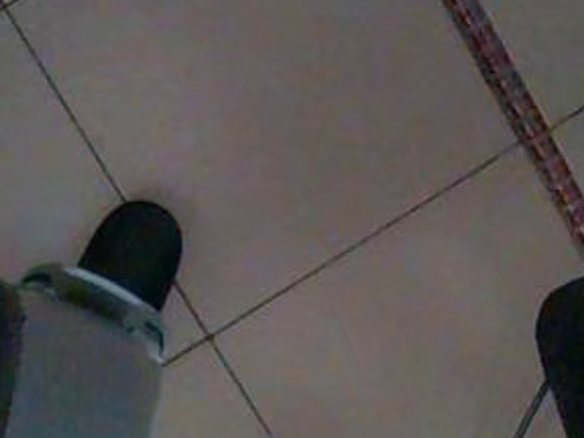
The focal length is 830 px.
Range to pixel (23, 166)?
611 mm.
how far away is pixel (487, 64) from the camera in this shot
664 mm.
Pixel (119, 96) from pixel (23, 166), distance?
90 mm.
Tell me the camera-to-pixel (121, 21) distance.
614 mm.
